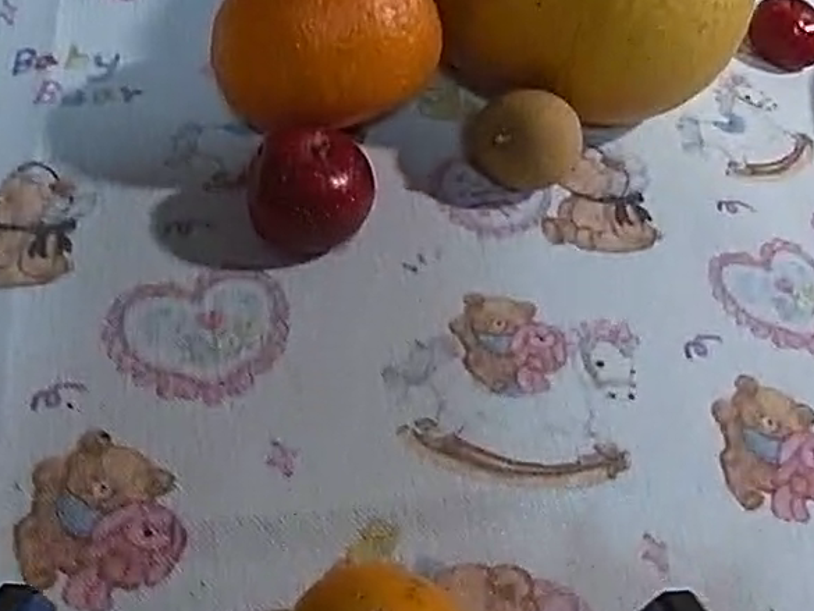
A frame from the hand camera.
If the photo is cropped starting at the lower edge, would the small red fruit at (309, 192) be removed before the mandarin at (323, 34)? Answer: Yes
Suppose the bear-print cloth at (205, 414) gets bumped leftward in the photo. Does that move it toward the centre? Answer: No
